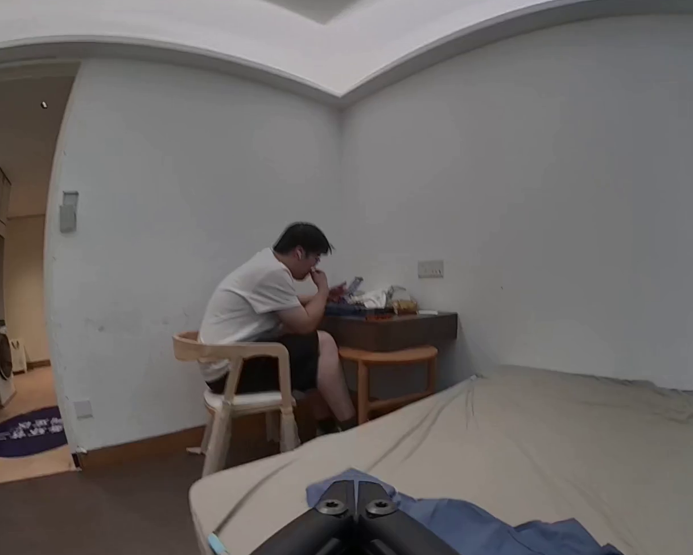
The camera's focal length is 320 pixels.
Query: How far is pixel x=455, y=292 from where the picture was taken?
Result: 1.73 m
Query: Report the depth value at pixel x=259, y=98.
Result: 2.05 m
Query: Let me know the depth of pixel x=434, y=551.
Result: 0.05 m
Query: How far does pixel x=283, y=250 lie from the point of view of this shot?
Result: 1.49 m
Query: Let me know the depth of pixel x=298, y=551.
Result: 0.06 m
